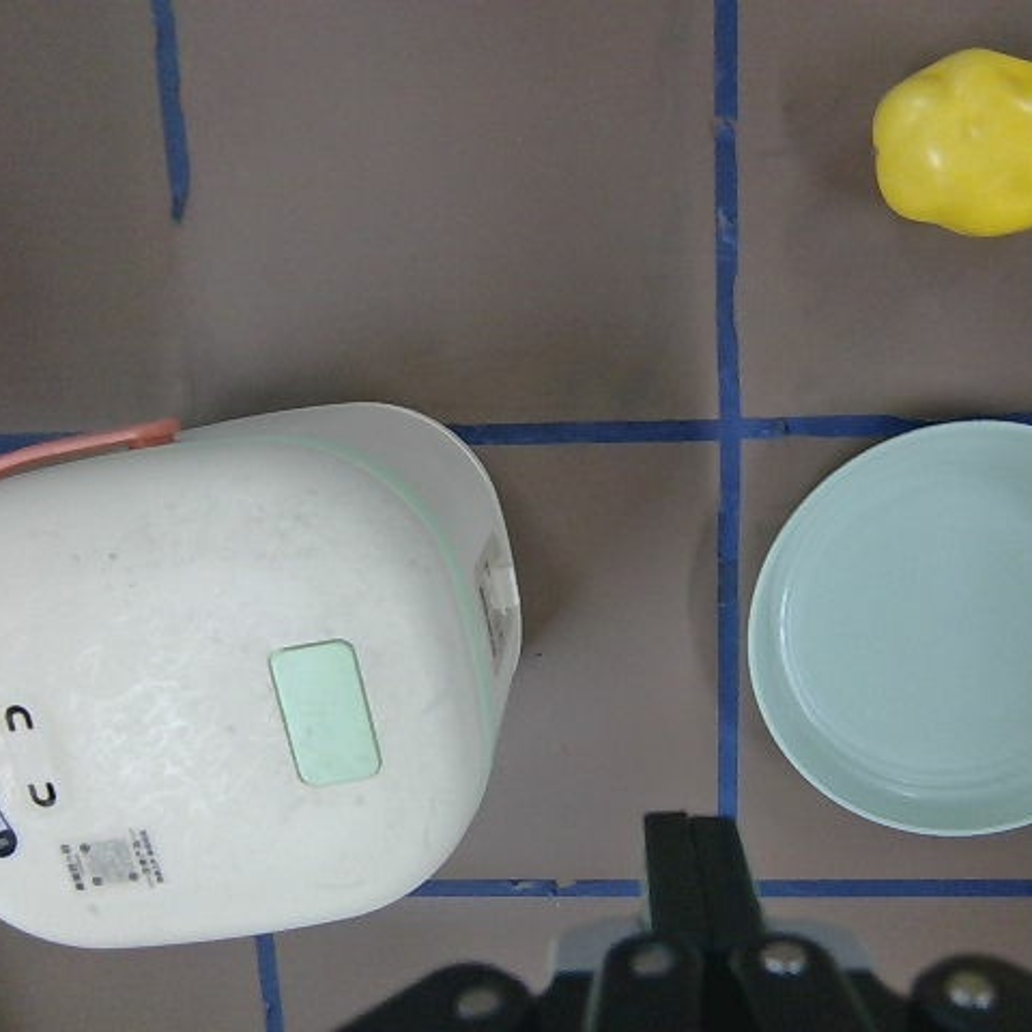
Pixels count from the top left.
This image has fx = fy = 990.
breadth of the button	2.5 cm.
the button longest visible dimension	4.4 cm.
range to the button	29.7 cm.
